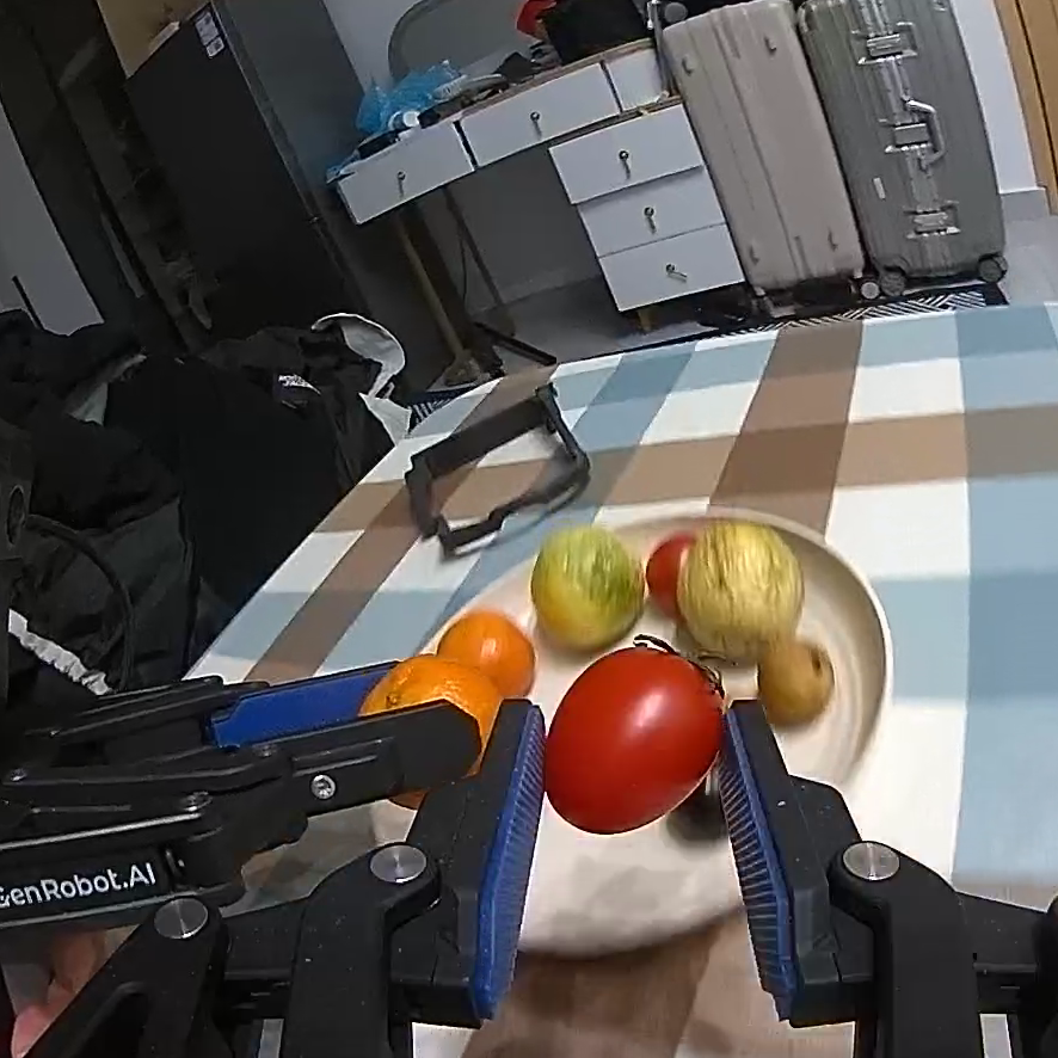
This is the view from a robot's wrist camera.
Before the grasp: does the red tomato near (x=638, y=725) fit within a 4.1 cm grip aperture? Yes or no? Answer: yes
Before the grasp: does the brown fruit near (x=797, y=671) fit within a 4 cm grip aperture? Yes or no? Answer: yes
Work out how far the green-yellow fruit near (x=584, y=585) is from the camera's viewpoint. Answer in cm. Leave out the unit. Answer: 28.6
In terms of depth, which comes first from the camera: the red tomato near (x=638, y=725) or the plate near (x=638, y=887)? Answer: red tomato
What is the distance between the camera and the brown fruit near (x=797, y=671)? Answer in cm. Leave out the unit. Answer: 22.8
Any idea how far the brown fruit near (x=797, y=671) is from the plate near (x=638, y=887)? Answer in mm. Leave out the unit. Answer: 85
